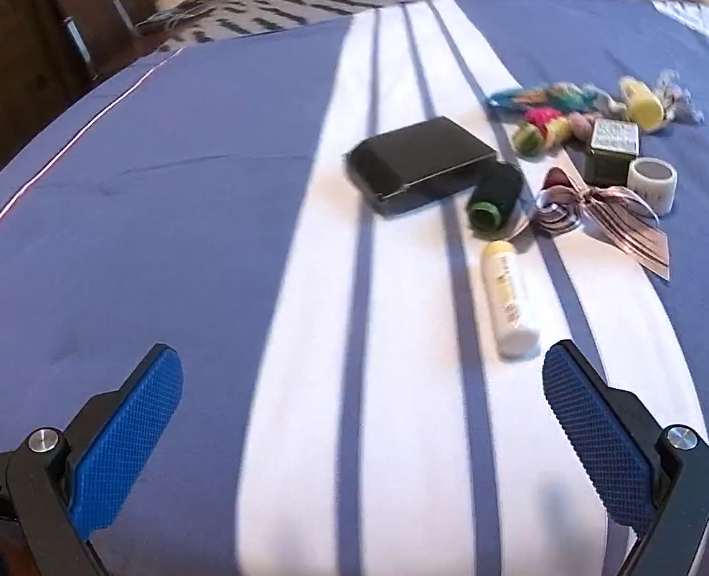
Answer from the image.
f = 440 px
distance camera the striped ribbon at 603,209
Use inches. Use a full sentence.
From the lens, the striped ribbon at 603,209 is about 8.6 inches away.

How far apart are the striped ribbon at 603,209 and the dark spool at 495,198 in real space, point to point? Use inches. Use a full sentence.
The estimated distance from the dark spool at 495,198 to the striped ribbon at 603,209 is 2.5 inches.

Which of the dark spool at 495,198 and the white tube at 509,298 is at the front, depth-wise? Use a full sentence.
Of the dark spool at 495,198 and the white tube at 509,298, nearest the camera position is the white tube.

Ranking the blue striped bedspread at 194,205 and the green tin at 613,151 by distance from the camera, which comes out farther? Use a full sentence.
Seen from the camera, of the blue striped bedspread at 194,205 and the green tin at 613,151 the further one is the blue striped bedspread.

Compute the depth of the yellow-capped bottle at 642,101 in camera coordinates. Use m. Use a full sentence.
From the viewpoint of this photo, the yellow-capped bottle at 642,101 is 0.288 meters away.

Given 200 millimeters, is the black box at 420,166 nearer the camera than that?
no

